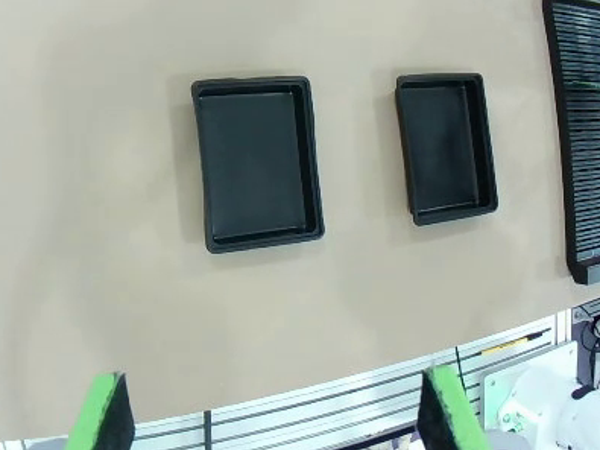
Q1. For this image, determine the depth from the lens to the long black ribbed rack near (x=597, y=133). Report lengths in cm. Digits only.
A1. 79.6

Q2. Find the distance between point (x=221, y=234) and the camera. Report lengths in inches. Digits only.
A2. 24.5

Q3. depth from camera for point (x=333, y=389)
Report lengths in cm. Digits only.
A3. 83.7

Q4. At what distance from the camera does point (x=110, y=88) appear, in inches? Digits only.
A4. 22.5

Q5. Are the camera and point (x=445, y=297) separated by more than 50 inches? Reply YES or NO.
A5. NO

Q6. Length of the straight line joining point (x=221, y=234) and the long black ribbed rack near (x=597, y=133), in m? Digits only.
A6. 0.625

